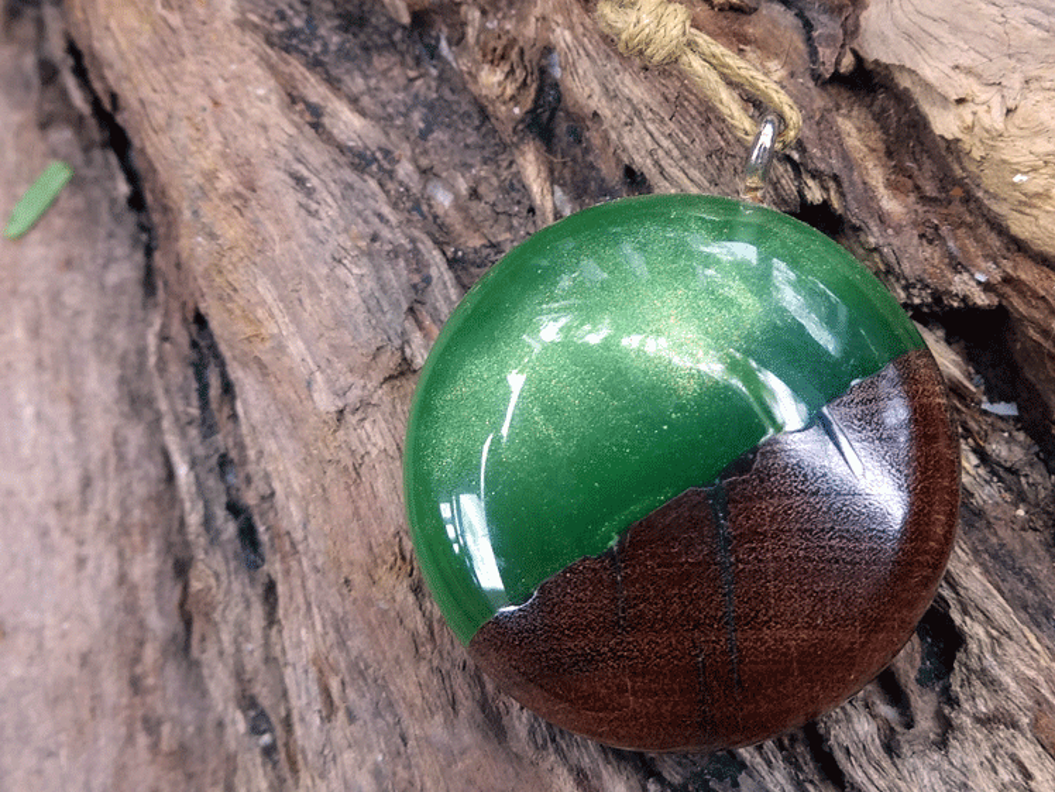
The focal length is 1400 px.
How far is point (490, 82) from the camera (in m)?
0.12
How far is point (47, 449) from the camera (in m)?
0.12
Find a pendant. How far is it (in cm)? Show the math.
Location: (680, 475)
Edges: (545, 229), (815, 712)
Span in pixels = √((815 - 545)² + (712 - 229)²) = 553 px
True span ≈ 3.6 cm
Depth = focal length × true span / span in pixels = 1400 × 3.6 / 553 = 9.1 cm
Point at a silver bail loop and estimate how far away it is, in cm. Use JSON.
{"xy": [760, 158], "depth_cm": 10.4}
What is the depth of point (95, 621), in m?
0.12
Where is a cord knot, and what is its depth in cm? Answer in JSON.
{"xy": [648, 26], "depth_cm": 10.1}
